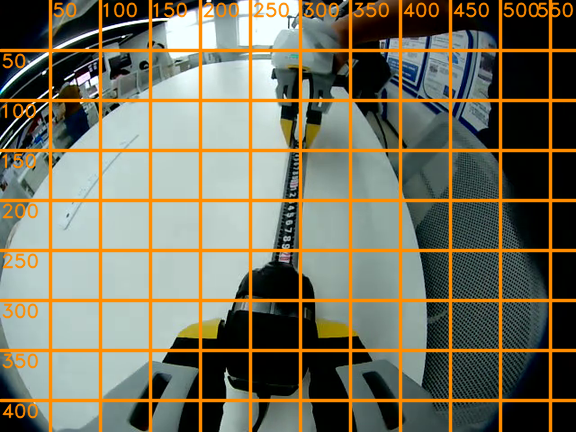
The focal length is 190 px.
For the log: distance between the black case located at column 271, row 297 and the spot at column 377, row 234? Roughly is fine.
~7 in
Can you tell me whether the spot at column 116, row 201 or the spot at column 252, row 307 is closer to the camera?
The spot at column 252, row 307
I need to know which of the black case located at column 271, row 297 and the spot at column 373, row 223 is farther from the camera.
The spot at column 373, row 223
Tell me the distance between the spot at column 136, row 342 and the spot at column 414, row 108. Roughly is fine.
~109 in
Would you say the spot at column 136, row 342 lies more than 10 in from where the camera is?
No
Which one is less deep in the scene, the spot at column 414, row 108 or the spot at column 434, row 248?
The spot at column 434, row 248
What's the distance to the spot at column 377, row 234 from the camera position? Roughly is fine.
~8 in
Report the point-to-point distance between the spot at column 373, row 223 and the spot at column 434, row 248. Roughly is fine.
~4 in
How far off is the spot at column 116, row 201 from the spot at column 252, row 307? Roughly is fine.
~12 in
